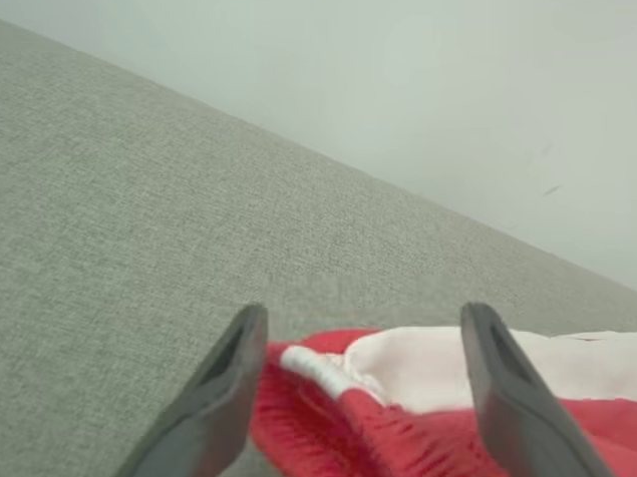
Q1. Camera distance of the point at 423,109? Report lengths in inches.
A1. 19.7 in

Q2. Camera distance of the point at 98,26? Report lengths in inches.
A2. 19.4 in

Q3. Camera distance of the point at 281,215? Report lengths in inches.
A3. 9.5 in

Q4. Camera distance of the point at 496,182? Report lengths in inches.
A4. 20.8 in

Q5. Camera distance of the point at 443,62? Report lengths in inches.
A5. 18.8 in

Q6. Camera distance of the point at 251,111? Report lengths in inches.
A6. 20.4 in

